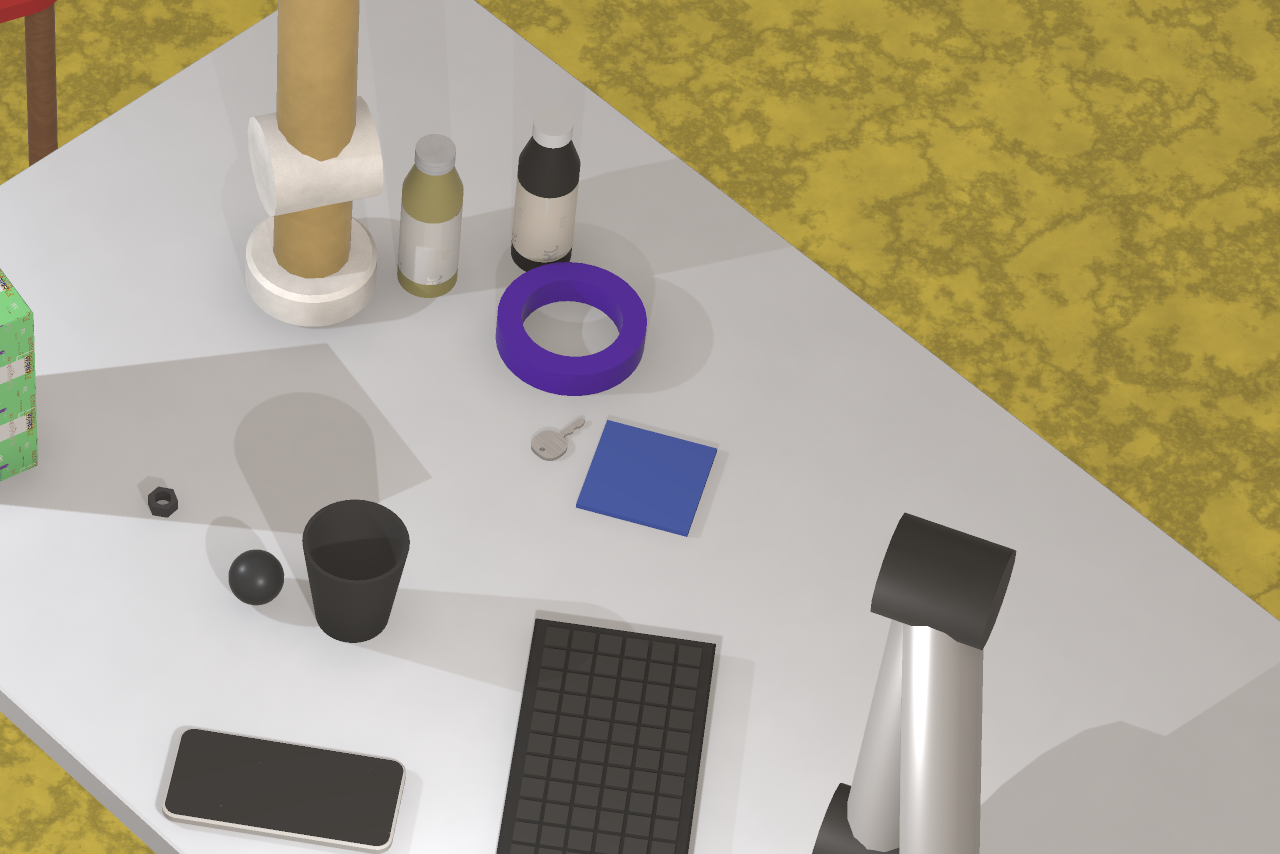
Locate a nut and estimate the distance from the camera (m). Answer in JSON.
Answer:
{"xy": [163, 508], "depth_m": 3.389}

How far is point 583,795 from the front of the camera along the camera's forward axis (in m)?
3.248

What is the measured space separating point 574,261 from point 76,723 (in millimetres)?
571

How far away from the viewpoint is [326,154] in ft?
11.186

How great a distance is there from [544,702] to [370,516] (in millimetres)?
181

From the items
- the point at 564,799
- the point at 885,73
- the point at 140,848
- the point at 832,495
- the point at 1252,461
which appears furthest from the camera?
the point at 885,73

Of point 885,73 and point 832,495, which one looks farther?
point 885,73

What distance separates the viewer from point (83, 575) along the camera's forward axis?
3.358m

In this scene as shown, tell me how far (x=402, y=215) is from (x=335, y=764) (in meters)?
0.463

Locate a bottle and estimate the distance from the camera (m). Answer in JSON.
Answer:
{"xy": [546, 192], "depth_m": 3.505}

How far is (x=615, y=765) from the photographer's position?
326.9cm

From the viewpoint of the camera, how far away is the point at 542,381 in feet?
11.466

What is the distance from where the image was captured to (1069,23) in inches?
198.67

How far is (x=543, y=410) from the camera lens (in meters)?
3.490

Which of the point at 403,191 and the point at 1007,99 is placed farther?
the point at 1007,99

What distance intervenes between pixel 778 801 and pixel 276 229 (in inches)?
23.22

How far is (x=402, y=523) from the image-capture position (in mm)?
3305

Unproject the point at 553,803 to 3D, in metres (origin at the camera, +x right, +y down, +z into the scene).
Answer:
(-0.060, 0.260, 3.245)

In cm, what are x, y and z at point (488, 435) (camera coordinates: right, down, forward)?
(-11.2, 0.6, 347.1)
